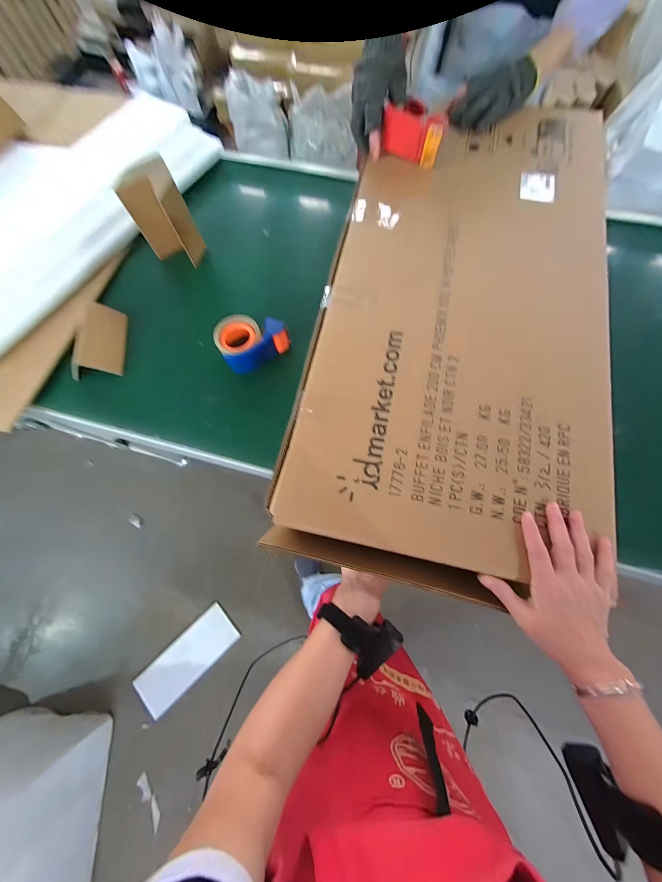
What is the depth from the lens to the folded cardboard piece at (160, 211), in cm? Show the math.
Opposite edges: (133, 166), (194, 267)
True size across the view: about 25.2 cm
Size in the image = sqrt((194 - 133)^2 + (267 - 166)^2) = 118 px
Focal length: about 280 px
Depth = focal length * true size / size in the image = 280 * 25.2 / 118 = 59.8 cm
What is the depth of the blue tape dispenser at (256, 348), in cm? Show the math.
Opposite edges: (213, 341), (291, 342)
True size across the view: about 16.4 cm
Size in the image = sqrt((291 - 213)^2 + (342 - 341)^2) = 78 px
Depth = focal length * true size / size in the image = 280 * 16.4 / 78 = 58.9 cm
